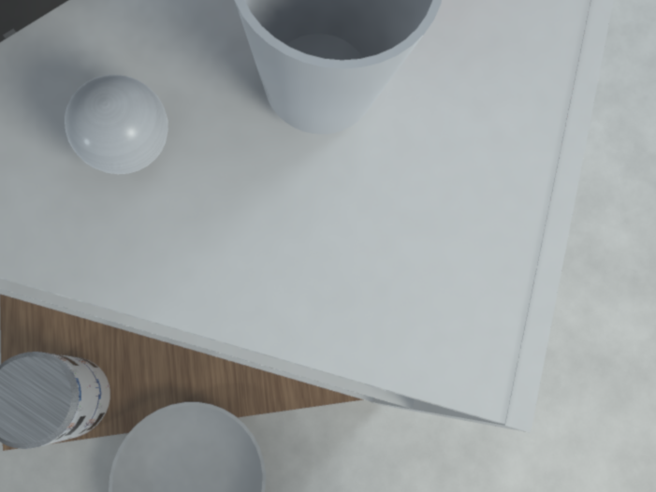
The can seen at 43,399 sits 19.5 inches from the camera.
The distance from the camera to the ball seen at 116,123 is 9.4 inches.
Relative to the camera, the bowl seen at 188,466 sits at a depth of 23.4 inches.
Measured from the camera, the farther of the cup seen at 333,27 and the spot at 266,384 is the spot at 266,384.
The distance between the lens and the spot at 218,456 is 23.6 inches.
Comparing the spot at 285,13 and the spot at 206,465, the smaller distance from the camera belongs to the spot at 285,13.
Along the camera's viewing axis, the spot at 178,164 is 10.9 inches out.
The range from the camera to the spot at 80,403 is 20.0 inches.
